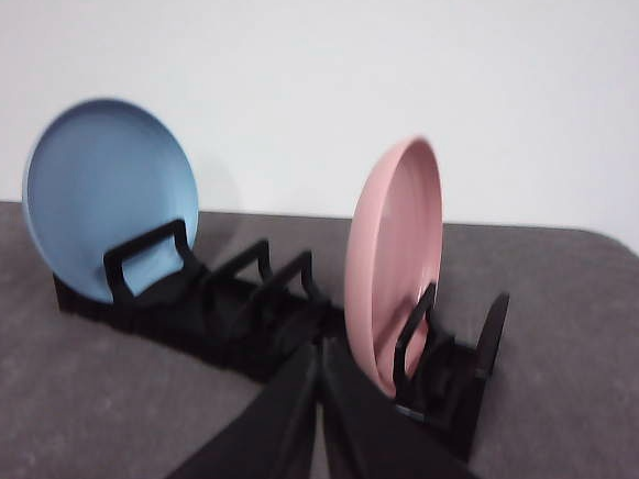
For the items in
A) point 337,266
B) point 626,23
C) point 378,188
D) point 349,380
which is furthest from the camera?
point 626,23

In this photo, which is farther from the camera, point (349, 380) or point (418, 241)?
point (418, 241)

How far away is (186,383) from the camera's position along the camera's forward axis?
40.9 cm

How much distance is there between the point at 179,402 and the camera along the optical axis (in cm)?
39.0

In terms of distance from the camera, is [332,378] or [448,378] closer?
[332,378]

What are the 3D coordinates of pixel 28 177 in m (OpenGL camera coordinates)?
(-0.237, 0.050, -0.405)

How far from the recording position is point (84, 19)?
2.216ft

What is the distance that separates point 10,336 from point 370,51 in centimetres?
53.9

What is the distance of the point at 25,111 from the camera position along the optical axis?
2.370 feet

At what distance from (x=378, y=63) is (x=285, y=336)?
425 millimetres

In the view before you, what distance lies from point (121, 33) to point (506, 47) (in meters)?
0.520

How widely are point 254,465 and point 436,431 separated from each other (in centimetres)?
31.4

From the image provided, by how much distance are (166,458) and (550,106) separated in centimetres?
64.9

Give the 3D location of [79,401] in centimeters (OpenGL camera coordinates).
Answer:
(-18.5, -12.5, -38.6)

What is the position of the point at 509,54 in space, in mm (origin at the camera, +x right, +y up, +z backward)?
(256, 249, -673)

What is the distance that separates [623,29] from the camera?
2.153ft

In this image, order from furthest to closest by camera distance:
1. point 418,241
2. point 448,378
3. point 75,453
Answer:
point 418,241
point 448,378
point 75,453

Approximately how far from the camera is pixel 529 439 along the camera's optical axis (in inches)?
14.69

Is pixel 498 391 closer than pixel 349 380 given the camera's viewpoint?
No

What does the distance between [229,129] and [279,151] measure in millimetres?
79

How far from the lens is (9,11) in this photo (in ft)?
2.211

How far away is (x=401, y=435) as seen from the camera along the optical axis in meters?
0.081

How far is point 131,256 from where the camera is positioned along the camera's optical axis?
47.5 centimetres
